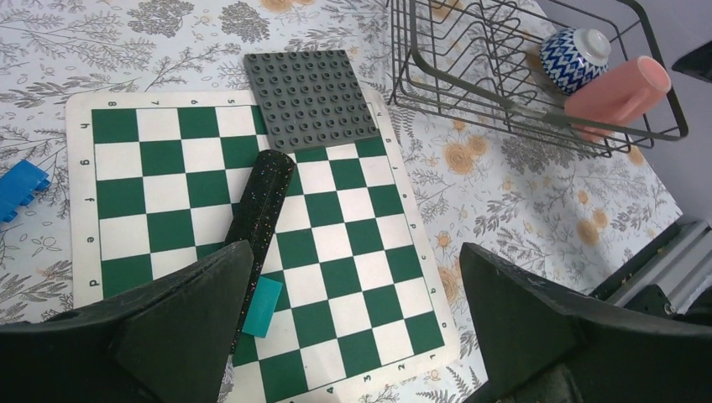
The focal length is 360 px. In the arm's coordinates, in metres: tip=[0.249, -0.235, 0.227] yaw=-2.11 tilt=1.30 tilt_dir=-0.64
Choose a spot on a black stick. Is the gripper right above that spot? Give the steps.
Black stick: at (262, 211)
Where the gripper would land: (278, 311)
Offset right in the image ≈ -0.025 m
Offset up in the image ≈ 0.081 m
Image right, in the arm's axes = (cos(yaw), sin(yaw)) = (cos(-2.11), sin(-2.11)) = (-0.513, -0.858)
Image up, in the arm's axes = (-sin(yaw), cos(yaw)) = (0.858, -0.513)
Move = offset right * image right + offset up * image up = -0.025 * (-0.513, -0.858) + 0.081 * (0.858, -0.513) = (0.082, -0.020) m
Target = tip + move = (0.249, -0.235) + (0.082, -0.020) = (0.331, -0.255) m
Length of the move = sqrt(0.082^2 + (-0.020)^2) = 0.084 m
Lined up (within 0.02 m)? 0.084 >= 0.02, so no
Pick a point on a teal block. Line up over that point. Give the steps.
Teal block: at (262, 306)
Where the gripper would land: (278, 311)
Offset right in the image ≈ -0.015 m
Offset up in the image ≈ 0.002 m
Image right, in the arm's axes = (cos(yaw), sin(yaw)) = (cos(-2.11), sin(-2.11)) = (-0.513, -0.858)
Image up, in the arm's axes = (-sin(yaw), cos(yaw)) = (0.858, -0.513)
Move = offset right * image right + offset up * image up = -0.015 * (-0.513, -0.858) + 0.002 * (0.858, -0.513) = (0.009, 0.012) m
Target = tip + move = (0.249, -0.235) + (0.009, 0.012) = (0.258, -0.223) m
Length of the move = sqrt(0.009^2 + 0.012^2) = 0.015 m
Lined up to begin with (within 0.02 m)? 0.015 < 0.02, so yes
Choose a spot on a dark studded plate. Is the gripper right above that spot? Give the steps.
Dark studded plate: at (311, 100)
Where the gripper would land: (278, 311)
Offset right in the image ≈ 0.017 m
Offset up in the image ≈ 0.233 m
Image right, in the arm's axes = (cos(yaw), sin(yaw)) = (cos(-2.11), sin(-2.11)) = (-0.513, -0.858)
Image up, in the arm's axes = (-sin(yaw), cos(yaw)) = (0.858, -0.513)
Move = offset right * image right + offset up * image up = 0.017 * (-0.513, -0.858) + 0.233 * (0.858, -0.513) = (0.191, -0.134) m
Target = tip + move = (0.249, -0.235) + (0.191, -0.134) = (0.440, -0.369) m
Length of the move = sqrt(0.191^2 + (-0.134)^2) = 0.233 m
Lined up (within 0.02 m)? 0.233 >= 0.02, so no
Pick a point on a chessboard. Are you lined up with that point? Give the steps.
Chessboard: at (336, 253)
Where the gripper would land: (278, 311)
Offset right in the image ≈ 0.055 m
Offset up in the image ≈ 0.060 m
Image right, in the arm's axes = (cos(yaw), sin(yaw)) = (cos(-2.11), sin(-2.11)) = (-0.513, -0.858)
Image up, in the arm's axes = (-sin(yaw), cos(yaw)) = (0.858, -0.513)
Move = offset right * image right + offset up * image up = 0.055 * (-0.513, -0.858) + 0.060 * (0.858, -0.513) = (0.023, -0.078) m
Target = tip + move = (0.249, -0.235) + (0.023, -0.078) = (0.272, -0.313) m
Length of the move = sqrt(0.023^2 + (-0.078)^2) = 0.081 m
Lined up (within 0.02 m)? 0.081 >= 0.02, so no
